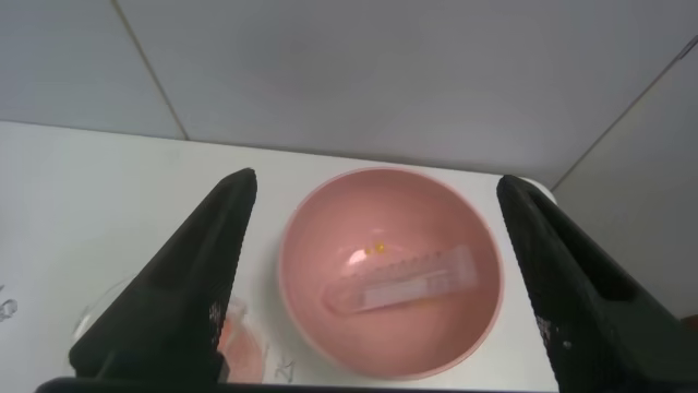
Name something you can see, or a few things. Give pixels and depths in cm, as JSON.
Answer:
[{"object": "bowl", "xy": [316, 207], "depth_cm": 26.5}, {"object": "tube", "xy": [404, 286], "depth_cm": 29.0}]

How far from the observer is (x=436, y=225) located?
0.28m

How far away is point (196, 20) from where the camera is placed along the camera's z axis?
0.26 m

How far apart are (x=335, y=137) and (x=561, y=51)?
197 mm

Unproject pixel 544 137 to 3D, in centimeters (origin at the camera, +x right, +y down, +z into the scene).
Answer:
(18.1, -5.8, 32.2)

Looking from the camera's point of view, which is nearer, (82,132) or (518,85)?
(518,85)

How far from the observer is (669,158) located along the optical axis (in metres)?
0.32

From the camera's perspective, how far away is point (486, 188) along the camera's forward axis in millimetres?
358

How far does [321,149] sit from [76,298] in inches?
9.84

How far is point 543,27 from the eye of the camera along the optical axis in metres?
0.24

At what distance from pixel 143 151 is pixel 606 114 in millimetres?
440

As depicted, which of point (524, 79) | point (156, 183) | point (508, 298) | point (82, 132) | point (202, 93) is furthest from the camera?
point (82, 132)

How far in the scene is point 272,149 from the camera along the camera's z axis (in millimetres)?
377

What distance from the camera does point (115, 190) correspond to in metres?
0.34

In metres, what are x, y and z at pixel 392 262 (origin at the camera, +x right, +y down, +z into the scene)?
(0.039, 0.053, 0.303)

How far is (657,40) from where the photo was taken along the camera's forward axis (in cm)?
23.7

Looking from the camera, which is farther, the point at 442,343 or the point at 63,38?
the point at 63,38

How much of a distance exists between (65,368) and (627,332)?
34.1 cm
